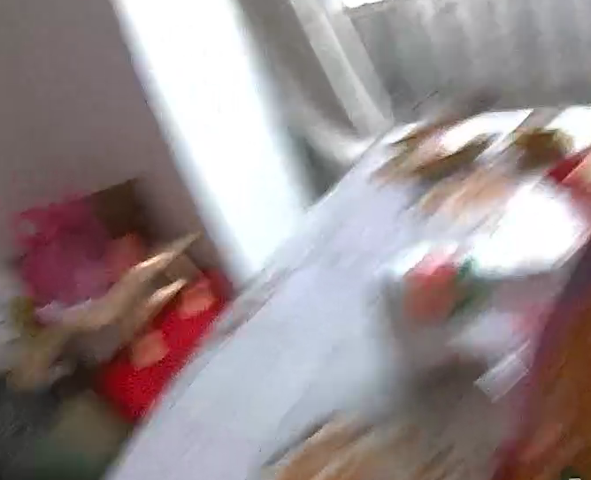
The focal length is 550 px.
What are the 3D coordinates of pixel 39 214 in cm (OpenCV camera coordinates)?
(-58.1, -8.8, 113.6)

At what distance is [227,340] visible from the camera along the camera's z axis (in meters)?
0.42

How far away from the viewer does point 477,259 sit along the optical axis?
0.26 meters

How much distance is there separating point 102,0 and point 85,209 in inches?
17.93

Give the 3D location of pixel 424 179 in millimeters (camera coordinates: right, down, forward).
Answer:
(124, -62, 532)

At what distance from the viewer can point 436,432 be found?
0.826 feet

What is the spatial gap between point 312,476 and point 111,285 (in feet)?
3.11

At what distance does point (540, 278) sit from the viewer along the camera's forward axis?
237 millimetres

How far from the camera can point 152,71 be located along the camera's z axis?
1.04 metres

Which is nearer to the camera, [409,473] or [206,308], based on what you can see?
[409,473]

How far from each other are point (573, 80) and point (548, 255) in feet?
6.50

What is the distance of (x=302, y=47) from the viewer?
1.31 m

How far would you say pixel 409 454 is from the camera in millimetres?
247

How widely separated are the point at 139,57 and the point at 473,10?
1.46 m

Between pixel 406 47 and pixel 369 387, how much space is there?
2.15 m

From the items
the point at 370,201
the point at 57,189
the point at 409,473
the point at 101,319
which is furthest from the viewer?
the point at 57,189

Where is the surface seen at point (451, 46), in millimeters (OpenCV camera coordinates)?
(575, -816, 2098)

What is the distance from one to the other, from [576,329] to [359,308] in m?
0.22

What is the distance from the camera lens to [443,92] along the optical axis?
2223mm

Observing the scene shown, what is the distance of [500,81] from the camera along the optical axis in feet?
6.74

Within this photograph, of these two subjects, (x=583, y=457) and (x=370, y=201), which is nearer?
(x=583, y=457)

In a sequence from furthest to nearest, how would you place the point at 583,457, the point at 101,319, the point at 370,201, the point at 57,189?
1. the point at 57,189
2. the point at 101,319
3. the point at 370,201
4. the point at 583,457
